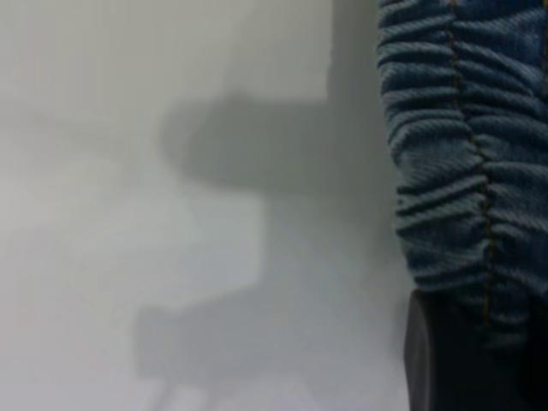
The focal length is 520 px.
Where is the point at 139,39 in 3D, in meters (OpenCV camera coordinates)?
(-0.049, -0.060, 0.184)

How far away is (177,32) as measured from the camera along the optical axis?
0.184 m

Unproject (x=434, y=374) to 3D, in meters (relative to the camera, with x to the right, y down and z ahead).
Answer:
(0.026, 0.028, 0.090)

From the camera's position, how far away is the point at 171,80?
0.607ft

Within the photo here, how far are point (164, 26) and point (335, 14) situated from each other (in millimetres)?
59

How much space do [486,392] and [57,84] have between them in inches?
6.53

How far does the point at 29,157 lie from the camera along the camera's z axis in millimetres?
186

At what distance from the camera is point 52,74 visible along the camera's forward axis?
18.4 centimetres

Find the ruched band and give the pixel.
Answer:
[454, 171]

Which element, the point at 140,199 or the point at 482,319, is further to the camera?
the point at 140,199

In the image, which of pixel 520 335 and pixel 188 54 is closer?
pixel 520 335

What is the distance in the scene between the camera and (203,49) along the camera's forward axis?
18.4cm

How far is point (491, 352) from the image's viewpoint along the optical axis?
115 mm

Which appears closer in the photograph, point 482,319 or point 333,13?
point 482,319

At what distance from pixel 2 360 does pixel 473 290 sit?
0.159m

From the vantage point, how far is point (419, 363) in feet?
0.372

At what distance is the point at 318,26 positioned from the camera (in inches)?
7.24
